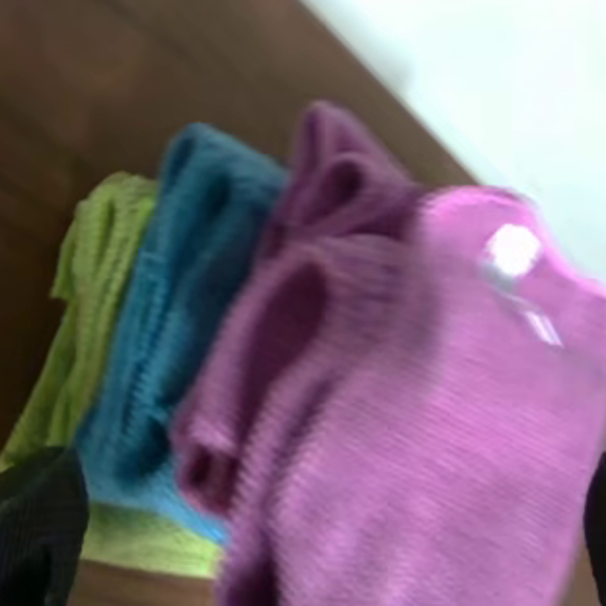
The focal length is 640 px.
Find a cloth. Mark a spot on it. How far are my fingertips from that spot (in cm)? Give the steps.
Where the fingertips would meet: at (324, 480), depth ≈ 9.5 cm
Cloth: at (223, 180), depth ≈ 18.7 cm
Forward = object depth - fingertip depth = 18.7 - 9.5 = 9.2 cm
Right of the fingertips ≈ -3.1 cm
Down from the fingertips ≈ -5.6 cm
Straight-line distance = √(forward² + right² + down²) = √(9.2² + (-3.1)² + (-5.6)²) = 11.2 cm
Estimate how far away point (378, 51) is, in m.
0.342
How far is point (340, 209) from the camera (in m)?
0.177
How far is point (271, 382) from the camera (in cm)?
14.9
